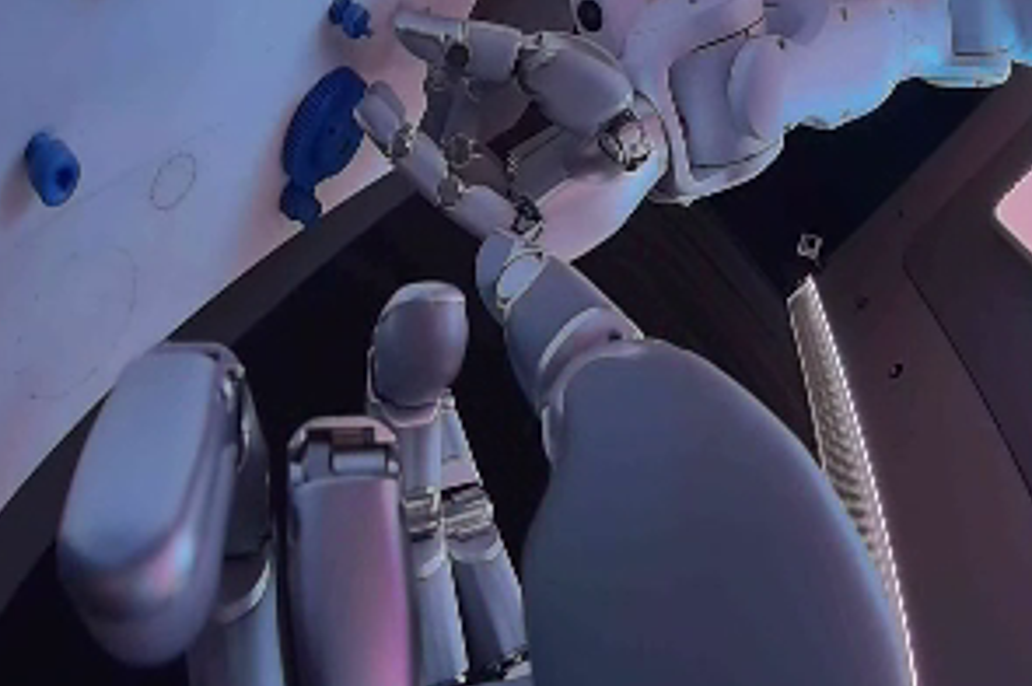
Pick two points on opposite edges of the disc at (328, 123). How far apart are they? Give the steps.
True size ≈ 5.7 cm
Edges: (300, 180), (353, 74)
Size in the image = √((353 − 300)² + (180 − 74)²) = 119 px
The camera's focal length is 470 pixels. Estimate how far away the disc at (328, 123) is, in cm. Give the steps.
Depth = focal length × true size ÷ size in the image = 470 × 5.7 ÷ 119 = 22.5 cm
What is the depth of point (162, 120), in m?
0.133
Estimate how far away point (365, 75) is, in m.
0.256
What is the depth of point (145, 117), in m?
0.123
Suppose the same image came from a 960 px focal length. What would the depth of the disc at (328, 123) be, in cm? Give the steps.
Depth = focal length × true size ÷ size in the image = 960 × 5.7 ÷ 119 = 46.0 cm
